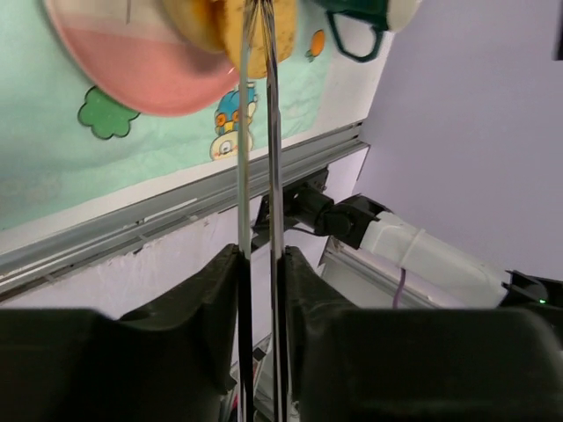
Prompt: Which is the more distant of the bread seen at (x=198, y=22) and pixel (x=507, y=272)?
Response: Pixel (x=507, y=272).

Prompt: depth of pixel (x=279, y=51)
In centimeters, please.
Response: 28.8 centimeters.

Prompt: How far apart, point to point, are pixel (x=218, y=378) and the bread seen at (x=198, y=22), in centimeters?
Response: 24.2 centimeters.

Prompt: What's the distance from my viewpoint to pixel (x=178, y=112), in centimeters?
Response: 30.6 centimeters.

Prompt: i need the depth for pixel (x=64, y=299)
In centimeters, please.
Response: 31.7 centimeters.

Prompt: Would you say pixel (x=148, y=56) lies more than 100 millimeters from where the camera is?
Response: Yes.

